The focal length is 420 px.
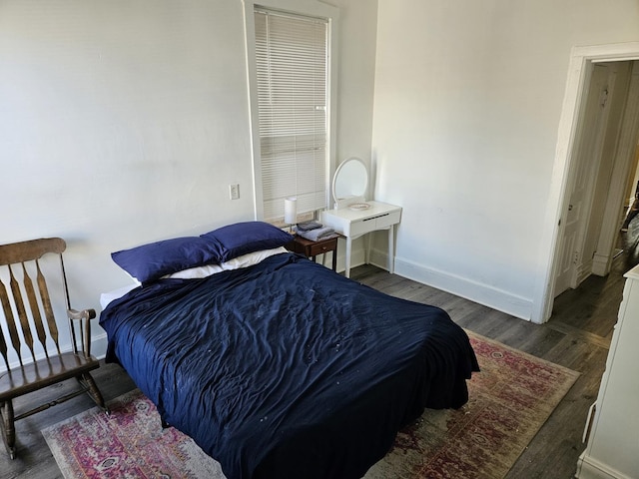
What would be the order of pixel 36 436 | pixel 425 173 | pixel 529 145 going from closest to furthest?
pixel 36 436 < pixel 529 145 < pixel 425 173

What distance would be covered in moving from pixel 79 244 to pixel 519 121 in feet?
10.8

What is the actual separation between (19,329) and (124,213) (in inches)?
37.8

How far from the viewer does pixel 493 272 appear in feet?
12.1

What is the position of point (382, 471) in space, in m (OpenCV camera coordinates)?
(0.31, 1.15, 2.09)

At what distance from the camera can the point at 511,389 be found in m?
2.68

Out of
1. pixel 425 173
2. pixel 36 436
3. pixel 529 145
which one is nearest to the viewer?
pixel 36 436

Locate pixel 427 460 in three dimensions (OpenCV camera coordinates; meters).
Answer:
(0.55, 1.13, 2.16)

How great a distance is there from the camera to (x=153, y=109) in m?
2.88

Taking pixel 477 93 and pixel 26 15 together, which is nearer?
pixel 26 15

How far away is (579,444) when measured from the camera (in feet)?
7.38

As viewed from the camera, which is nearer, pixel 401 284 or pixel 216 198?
pixel 216 198

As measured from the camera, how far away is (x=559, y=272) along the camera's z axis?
3.78 metres

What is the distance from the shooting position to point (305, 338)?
219 centimetres

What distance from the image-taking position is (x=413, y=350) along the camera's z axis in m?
2.06

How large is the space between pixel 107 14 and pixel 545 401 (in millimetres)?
3558

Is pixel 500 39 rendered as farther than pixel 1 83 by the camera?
Yes

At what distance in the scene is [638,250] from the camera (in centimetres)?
514

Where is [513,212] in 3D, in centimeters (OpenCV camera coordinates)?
(159, -22, 346)

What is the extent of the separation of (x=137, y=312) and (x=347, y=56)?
9.63ft

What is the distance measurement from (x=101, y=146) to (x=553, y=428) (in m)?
3.19

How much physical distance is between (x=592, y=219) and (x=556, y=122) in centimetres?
151

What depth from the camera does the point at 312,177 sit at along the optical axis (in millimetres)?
4016
